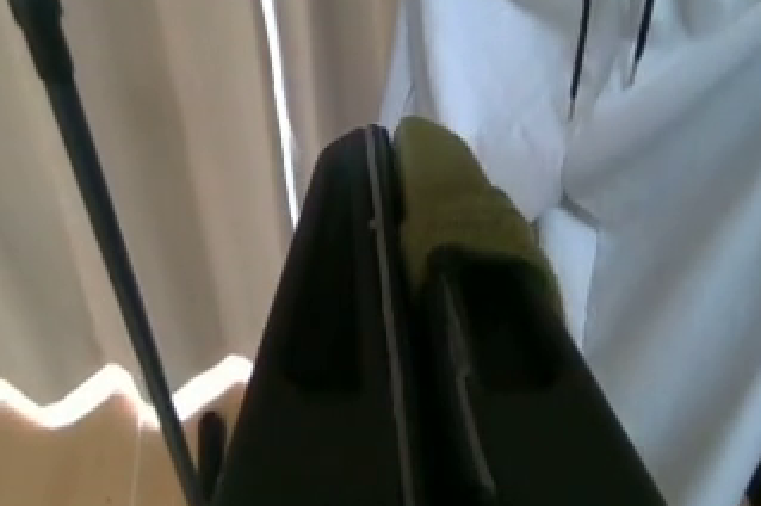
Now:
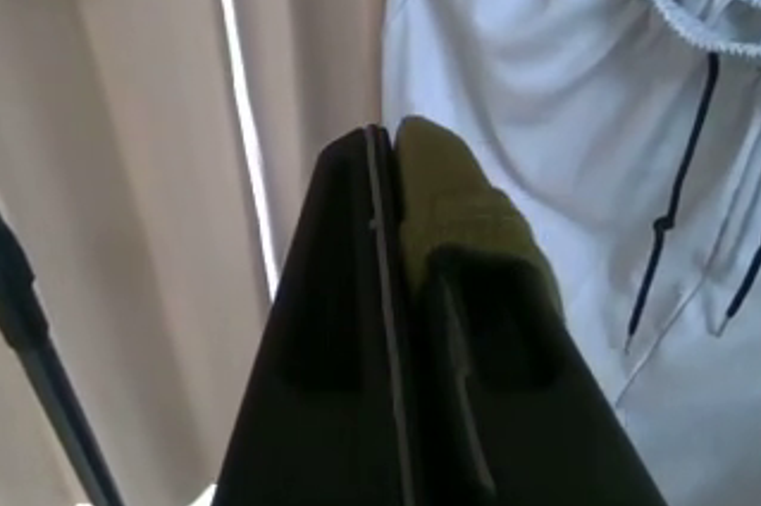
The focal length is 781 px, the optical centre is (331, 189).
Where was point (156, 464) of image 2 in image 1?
[179, 328]
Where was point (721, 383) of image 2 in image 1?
[638, 137]
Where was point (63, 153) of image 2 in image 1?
out of view
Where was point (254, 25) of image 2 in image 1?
out of view
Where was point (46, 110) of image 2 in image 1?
out of view
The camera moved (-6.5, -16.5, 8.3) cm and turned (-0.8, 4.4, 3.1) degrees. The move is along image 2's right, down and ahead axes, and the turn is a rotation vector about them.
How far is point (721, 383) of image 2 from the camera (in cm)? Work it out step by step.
In image 1: (638, 137)
Lens distortion: small
Corrected for the turn = (638, 137) rotated by (0.8, -4.4, -3.1) degrees = (568, 113)
Shift in y = 113 - 383 = -270 px
Pixels from centre = 113 - 189 = -76 px
Depth = (focal length * move down - pixels from centre * move ahead) / shift = (781 * (-16.5) - (-76) * 8.3) / (-270) = (-12886.5 - (-630.8)) / (-270) = -12255.7 / (-270) = 45.4 cm
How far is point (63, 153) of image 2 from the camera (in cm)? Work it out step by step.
In image 1: out of view, so can't triangulate
Depth by eye: about 69.5 cm
